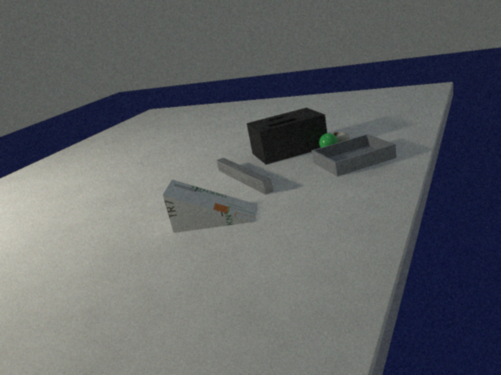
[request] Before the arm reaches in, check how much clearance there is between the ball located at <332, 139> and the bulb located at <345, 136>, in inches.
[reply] ~0.3 in.
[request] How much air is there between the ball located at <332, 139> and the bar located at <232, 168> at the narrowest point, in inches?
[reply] ~5.2 in.
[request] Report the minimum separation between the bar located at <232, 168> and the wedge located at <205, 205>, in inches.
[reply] ~1.2 in.
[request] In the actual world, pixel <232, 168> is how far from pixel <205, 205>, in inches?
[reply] ~5.9 in.
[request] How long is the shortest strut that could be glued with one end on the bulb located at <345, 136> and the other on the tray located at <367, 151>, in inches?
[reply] ~1.2 in.
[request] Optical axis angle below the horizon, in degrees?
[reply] ~22 degrees.
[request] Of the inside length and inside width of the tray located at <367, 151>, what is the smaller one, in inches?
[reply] ~2.7 in.
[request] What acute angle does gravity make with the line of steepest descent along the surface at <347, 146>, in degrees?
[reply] ~1 degree.
